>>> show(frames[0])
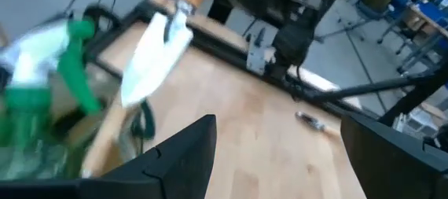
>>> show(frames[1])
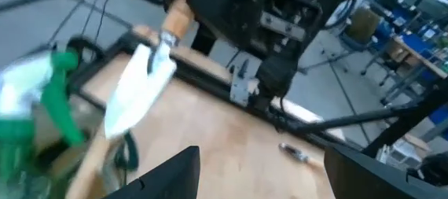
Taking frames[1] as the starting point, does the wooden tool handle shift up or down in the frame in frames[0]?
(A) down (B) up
B
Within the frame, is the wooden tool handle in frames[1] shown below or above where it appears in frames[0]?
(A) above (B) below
B
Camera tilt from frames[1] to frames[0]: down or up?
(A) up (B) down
B
